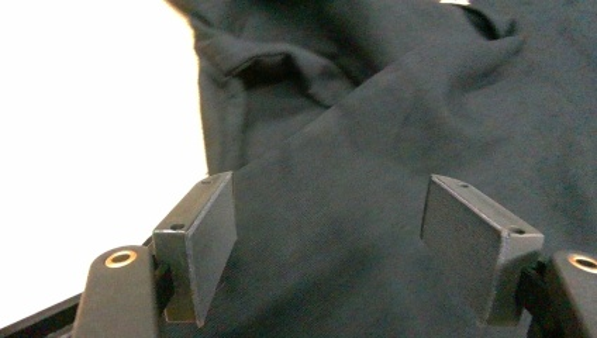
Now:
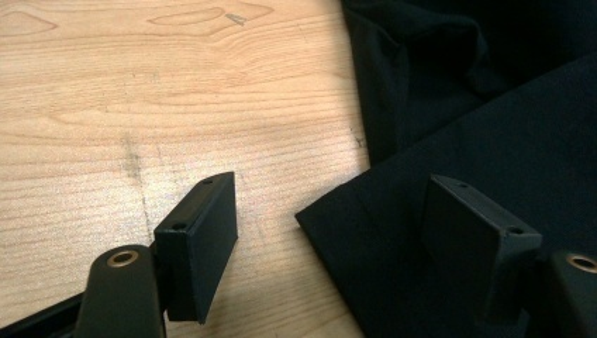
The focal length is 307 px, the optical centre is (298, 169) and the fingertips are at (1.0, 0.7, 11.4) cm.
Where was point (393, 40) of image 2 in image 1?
[222, 74]
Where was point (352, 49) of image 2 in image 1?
[199, 86]
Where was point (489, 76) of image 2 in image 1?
[336, 88]
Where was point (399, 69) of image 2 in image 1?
[232, 100]
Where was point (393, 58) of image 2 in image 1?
[225, 91]
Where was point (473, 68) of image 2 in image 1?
[316, 83]
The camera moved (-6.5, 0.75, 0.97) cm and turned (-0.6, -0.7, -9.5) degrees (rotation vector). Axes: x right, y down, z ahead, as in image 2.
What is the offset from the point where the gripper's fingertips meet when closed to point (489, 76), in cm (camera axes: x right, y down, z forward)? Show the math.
Same point in image 1: (336, 88)
Lens distortion: small
Corrected for the turn = (336, 88) rotated by (0.6, 0.7, 9.5) degrees = (353, 92)
Disparity in x = 353 − 489 = -136 px
Pixels from centre = 353 − 298 = 55 px
Depth = (focal length × move right − pixels from centre × move ahead) / disparity = (307 × (-6.5) − 55 × 0.97) / (-136) = (-1995.5 − 53.35) / (-136) = -2048.85 / (-136) = 15.1 cm
Right of the camera = (x − centre x) × depth / focal length = (489 − 298) × 15.1 / 307 = 9.4 cm
Down from the camera = (y − centre y) × depth / focal length = (76 − 169) × 15.1 / 307 = -4.6 cm
Offset = (right, down, depth) − fingertips = (9.4, -4.6, 15.1) − (1.0, 0.7, 11.4) = (8.4, -5.3, 3.7) cm
Between the fingers? no
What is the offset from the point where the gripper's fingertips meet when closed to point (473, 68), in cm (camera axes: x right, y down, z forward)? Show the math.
Same point in image 1: (316, 83)
Lens distortion: small
Corrected for the turn = (316, 83) rotated by (0.6, 0.7, 9.5) degrees = (334, 84)
Disparity in x = 334 − 473 = -139 px
Pixels from centre = 334 − 298 = 36 px
Depth = (focal length × move right − pixels from centre × move ahead) / disparity = (307 × (-6.5) − 36 × 0.97) / (-139) = (-1995.5 − 34.92) / (-139) = -2030.42 / (-139) = 14.6 cm
Right of the camera = (x − centre x) × depth / focal length = (473 − 298) × 14.6 / 307 = 8.3 cm
Down from the camera = (y − centre y) × depth / focal length = (68 − 169) × 14.6 / 307 = -4.8 cm
Offset = (right, down, depth) − fingertips = (8.3, -4.8, 14.6) − (1.0, 0.7, 11.4) = (7.3, -5.5, 3.2) cm
Between the fingers? no
